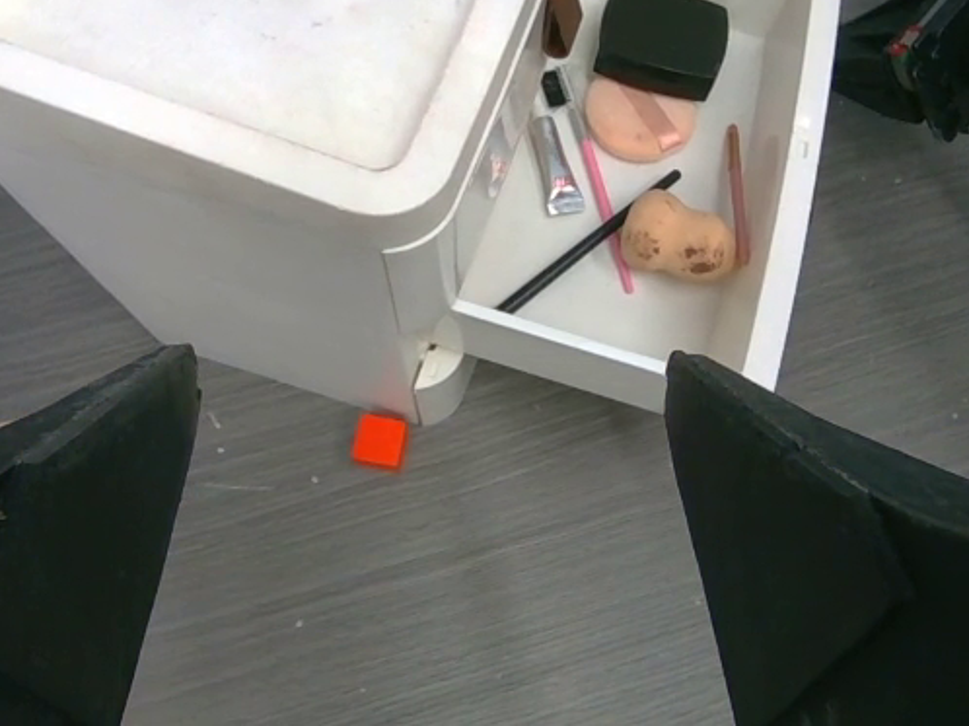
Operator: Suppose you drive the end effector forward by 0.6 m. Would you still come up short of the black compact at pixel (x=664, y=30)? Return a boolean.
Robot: False
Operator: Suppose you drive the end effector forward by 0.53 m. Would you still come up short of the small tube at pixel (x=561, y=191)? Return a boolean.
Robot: False
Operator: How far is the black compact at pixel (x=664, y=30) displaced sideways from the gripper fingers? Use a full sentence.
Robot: The left-right offset of the black compact at pixel (x=664, y=30) with respect to the end effector is 11.9 cm right.
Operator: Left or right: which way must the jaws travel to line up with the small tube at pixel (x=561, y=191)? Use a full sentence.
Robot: To bring the tool in line with the small tube at pixel (x=561, y=191), nudge it right.
